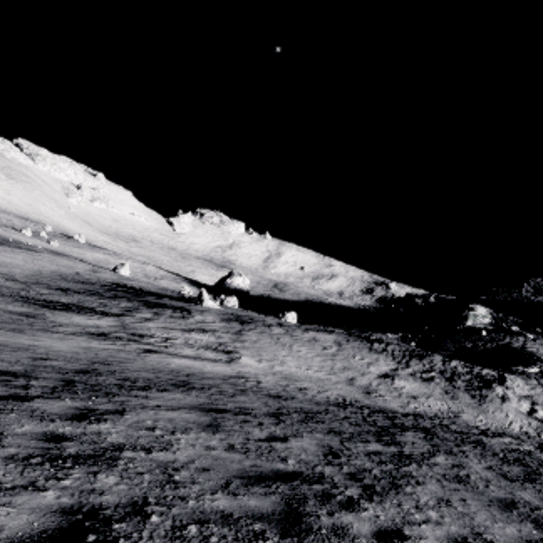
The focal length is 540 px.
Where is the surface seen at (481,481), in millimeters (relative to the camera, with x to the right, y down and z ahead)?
(4071, 4105, 9592)

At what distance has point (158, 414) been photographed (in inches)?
373

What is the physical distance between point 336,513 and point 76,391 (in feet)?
18.8

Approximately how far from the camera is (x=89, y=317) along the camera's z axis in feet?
77.1

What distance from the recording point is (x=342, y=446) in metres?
10.1

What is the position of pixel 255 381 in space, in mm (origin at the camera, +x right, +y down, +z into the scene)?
(-420, 3702, 17817)

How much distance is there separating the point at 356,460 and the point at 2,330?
34.4 ft

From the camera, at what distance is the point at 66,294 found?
28.1 m

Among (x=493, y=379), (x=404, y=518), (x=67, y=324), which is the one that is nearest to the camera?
(x=404, y=518)

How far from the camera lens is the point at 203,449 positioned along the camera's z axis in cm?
774

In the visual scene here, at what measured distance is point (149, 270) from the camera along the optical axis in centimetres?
7695

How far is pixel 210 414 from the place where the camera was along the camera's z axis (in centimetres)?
1048

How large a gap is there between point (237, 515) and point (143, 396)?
5.93 meters

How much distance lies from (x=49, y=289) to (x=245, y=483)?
24.4 m

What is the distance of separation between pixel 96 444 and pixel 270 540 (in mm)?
2952

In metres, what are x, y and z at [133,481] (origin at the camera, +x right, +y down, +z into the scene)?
(-1.40, 2.23, 5.80)

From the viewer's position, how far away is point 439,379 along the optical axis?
27603mm

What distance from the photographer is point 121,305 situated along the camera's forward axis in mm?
28874

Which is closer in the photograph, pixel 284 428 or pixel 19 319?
pixel 284 428

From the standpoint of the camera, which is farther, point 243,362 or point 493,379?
point 493,379

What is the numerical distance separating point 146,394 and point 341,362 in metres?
16.7

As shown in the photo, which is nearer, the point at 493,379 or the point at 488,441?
the point at 488,441

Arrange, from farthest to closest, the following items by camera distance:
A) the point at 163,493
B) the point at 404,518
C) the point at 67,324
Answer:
the point at 67,324 → the point at 404,518 → the point at 163,493
